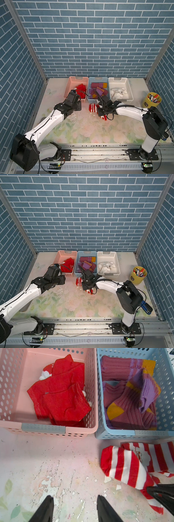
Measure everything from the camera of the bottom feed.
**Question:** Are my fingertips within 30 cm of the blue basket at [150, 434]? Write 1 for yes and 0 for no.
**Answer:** 1

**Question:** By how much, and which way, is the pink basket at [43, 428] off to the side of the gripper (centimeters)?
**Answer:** left 6.0

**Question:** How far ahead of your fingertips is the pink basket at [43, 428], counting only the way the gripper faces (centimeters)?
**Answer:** 10.9

